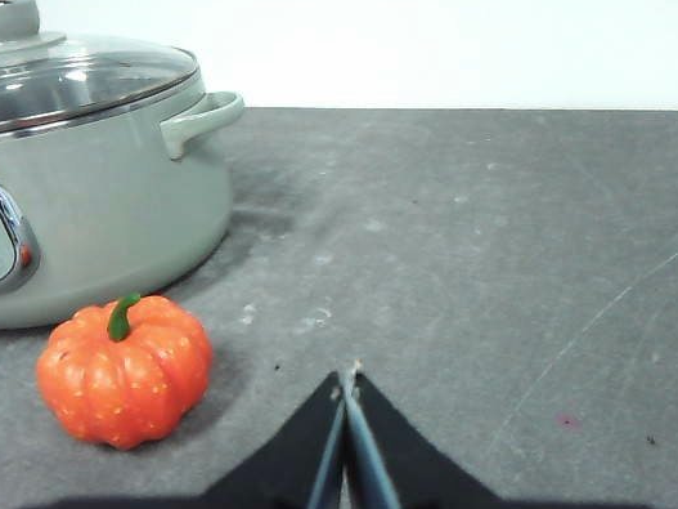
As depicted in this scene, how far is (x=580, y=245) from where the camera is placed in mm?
424

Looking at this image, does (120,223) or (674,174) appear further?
(674,174)

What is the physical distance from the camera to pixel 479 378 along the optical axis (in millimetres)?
314

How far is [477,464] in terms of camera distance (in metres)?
0.264

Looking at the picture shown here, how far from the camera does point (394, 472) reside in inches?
3.31

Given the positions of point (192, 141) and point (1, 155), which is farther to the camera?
point (192, 141)

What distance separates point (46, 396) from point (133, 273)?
0.110m

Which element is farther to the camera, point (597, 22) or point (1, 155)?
point (597, 22)

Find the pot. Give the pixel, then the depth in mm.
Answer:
[66, 184], 335 mm

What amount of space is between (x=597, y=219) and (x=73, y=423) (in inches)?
15.34

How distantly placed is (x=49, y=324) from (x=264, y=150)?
357 mm

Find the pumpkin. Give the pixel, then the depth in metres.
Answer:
(124,369), 0.272 metres

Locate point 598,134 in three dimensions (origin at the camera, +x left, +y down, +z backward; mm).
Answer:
(-276, -127, -621)

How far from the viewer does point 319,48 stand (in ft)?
2.575

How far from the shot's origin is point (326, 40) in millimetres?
777

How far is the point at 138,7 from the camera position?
83.2 cm

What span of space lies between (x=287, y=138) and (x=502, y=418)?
0.498m

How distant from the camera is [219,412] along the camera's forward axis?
31.0 cm

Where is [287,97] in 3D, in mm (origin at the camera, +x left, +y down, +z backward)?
(73, -223, -835)
